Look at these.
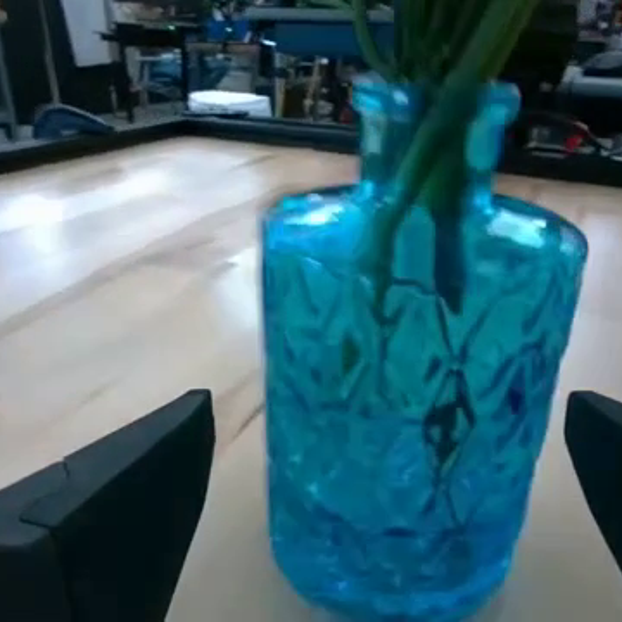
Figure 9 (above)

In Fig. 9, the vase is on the right.
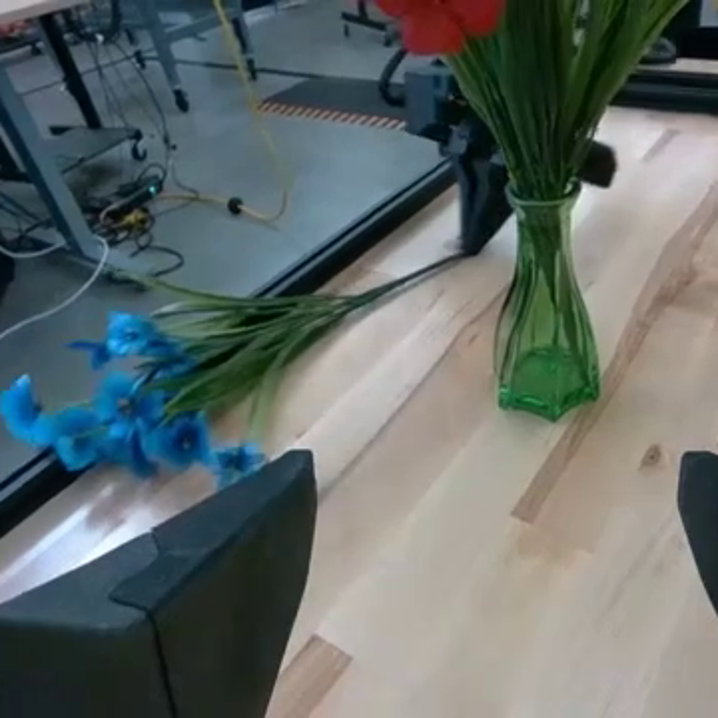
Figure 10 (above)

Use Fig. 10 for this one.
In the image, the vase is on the right.
